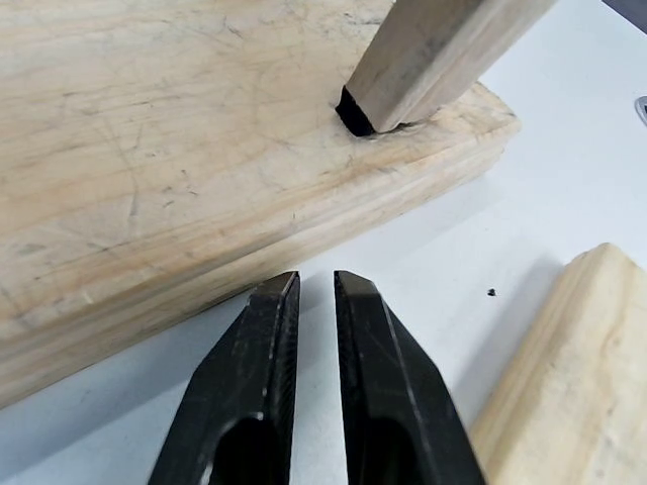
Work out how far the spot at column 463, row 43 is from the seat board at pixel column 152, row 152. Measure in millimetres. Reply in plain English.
Straight-line distance, the spot at column 463, row 43 to the seat board at pixel column 152, row 152: 86 millimetres.

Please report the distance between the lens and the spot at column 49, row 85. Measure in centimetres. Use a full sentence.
The camera sees the spot at column 49, row 85 at a depth of 9.3 centimetres.

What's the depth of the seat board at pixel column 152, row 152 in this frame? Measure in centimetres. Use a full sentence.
Along the camera's viewing axis, the seat board at pixel column 152, row 152 is 8.7 centimetres out.

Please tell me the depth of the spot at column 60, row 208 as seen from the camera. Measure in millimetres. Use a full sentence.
The camera is separated from the spot at column 60, row 208 by 75 millimetres.

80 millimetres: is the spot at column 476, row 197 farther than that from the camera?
Yes.

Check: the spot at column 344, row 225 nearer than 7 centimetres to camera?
No.

